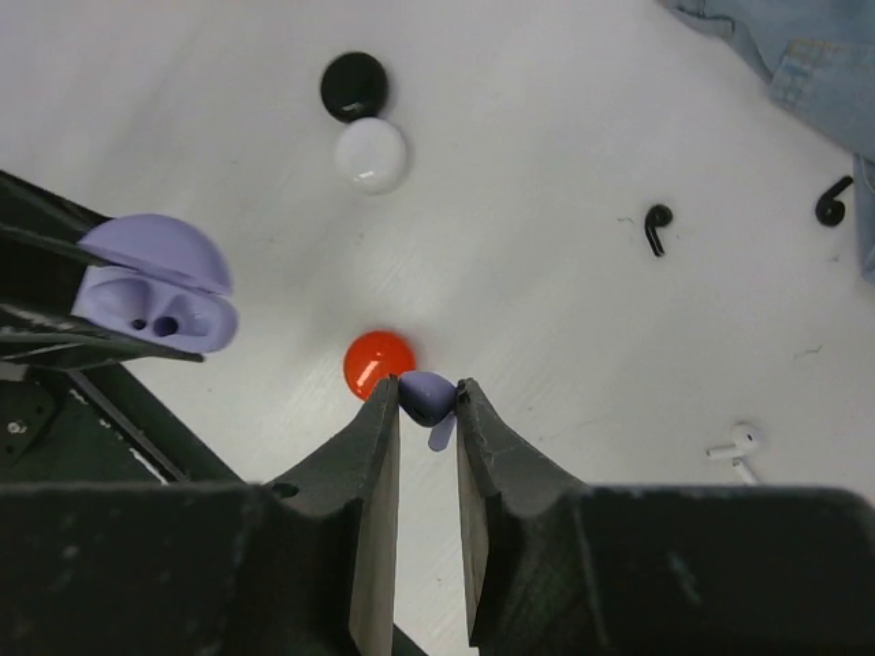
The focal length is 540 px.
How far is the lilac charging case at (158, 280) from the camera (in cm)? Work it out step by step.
Physical size ≈ 4.1 cm
Edges: (142, 339), (176, 218)
Apparent size = √((176 - 142)² + (339 - 218)²) = 126 px
Distance = focal length × physical size / apparent size = 540 × 4.1 / 126 = 17.6 cm
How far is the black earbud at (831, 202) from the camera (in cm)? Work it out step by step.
Physical size ≈ 2.7 cm
Edges: (826, 226), (837, 182)
Apparent size = √((837 - 826)² + (226 - 182)²) = 45 px
Distance = focal length × physical size / apparent size = 540 × 2.7 / 45 = 32.4 cm
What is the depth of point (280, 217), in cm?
38.5
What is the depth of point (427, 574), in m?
0.356
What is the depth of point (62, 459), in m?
0.406
